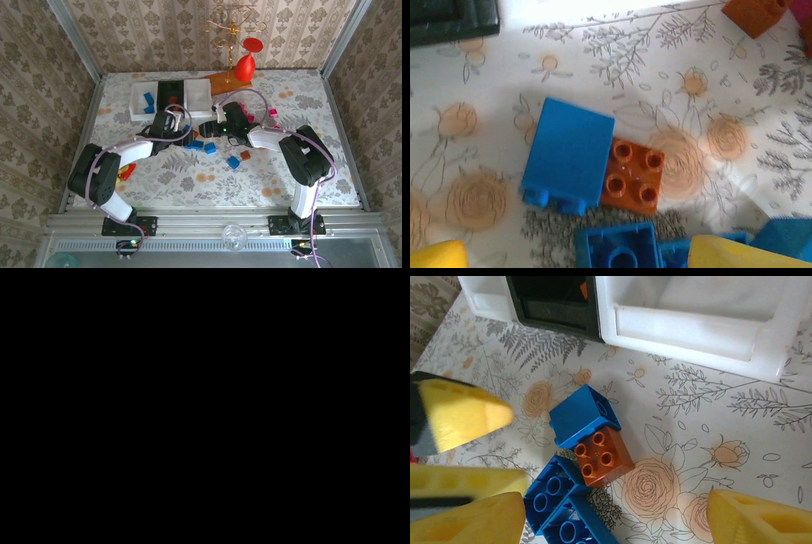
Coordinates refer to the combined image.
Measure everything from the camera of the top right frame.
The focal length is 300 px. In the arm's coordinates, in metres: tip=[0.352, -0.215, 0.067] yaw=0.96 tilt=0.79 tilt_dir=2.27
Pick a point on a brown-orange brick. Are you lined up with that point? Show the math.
Brown-orange brick: at (632, 176)
Where the gripper would land, going straight down: (551, 248)
Gap right in the image ≈ 0.033 m
Gap up in the image ≈ 0.031 m
Image right, in the arm's axes = (cos(yaw), sin(yaw)) = (cos(0.96), sin(0.96)) = (0.574, 0.819)
Image up, in the arm's axes = (-sin(yaw), cos(yaw)) = (-0.819, 0.574)
Move = gap right × image right + gap up × image up = 0.033 × (0.574, 0.819) + 0.031 × (-0.819, 0.574) = (-0.006, 0.045) m
Goal = tip + move = (0.352, -0.215) + (-0.006, 0.045) = (0.346, -0.170) m
Distance to move = √((-0.006)² + 0.045²) = 0.045 m
Lined up (within 0.02 m)? 0.045 ≥ 0.02, so no
